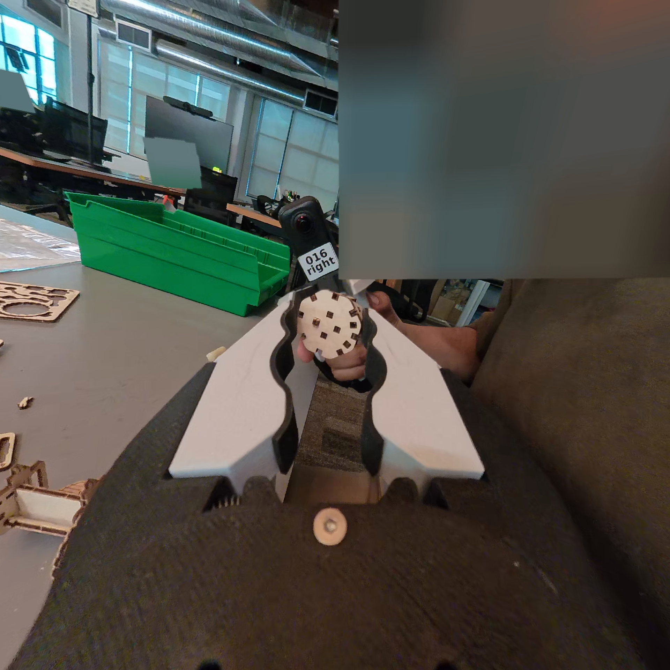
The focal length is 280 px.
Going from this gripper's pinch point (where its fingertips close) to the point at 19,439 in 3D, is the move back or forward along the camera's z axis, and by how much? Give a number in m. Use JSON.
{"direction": "forward", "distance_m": 0.024}

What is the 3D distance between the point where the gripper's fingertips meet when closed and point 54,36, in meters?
8.516

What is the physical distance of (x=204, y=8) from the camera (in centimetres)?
361.8

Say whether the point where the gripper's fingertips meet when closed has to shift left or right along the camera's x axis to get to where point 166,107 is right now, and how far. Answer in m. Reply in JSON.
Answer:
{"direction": "left", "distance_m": 2.888}

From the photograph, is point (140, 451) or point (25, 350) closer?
point (140, 451)

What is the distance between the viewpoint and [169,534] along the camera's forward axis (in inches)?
2.03

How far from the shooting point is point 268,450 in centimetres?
6.8

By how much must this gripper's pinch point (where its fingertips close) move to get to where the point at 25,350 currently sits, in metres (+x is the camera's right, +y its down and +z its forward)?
(-0.269, 0.028, 0.092)

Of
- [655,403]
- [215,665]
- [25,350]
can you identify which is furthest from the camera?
[25,350]

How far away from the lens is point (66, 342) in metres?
0.271

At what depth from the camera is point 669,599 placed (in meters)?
0.103

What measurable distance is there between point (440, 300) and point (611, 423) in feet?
14.356

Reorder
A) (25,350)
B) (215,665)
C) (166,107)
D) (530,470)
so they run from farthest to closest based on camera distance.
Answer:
1. (166,107)
2. (25,350)
3. (530,470)
4. (215,665)

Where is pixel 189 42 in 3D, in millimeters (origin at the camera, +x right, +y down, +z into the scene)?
(-2546, -5120, 4924)

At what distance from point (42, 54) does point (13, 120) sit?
18.928 feet

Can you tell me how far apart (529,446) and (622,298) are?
10.9 cm

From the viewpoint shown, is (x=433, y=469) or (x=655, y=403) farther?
(x=655, y=403)

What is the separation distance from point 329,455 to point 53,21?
8471mm

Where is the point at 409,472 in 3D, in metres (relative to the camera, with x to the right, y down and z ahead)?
(0.018, 0.033, 0.067)

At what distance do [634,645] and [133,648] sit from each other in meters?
0.180

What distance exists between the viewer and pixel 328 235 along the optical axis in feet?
0.967

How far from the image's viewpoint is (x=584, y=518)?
0.457ft

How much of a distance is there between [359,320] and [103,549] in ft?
0.352

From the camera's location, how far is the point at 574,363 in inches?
7.17

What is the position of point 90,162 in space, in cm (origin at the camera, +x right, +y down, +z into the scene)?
(-177.7, -125.6, 204.7)

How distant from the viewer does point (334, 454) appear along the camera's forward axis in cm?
121.9
